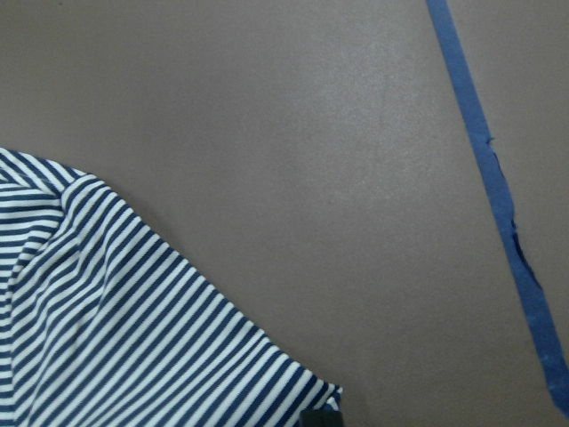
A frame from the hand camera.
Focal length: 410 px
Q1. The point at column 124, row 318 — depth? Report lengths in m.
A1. Approx. 0.192m

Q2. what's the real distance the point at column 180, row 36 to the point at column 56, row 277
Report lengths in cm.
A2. Approx. 14.7cm

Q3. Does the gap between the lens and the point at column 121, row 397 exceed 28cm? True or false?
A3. False

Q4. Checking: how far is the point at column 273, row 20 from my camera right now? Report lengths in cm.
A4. Approx. 23.1cm

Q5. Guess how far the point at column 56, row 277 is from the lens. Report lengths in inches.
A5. Approx. 7.9in

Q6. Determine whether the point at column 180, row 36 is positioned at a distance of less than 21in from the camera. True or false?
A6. True

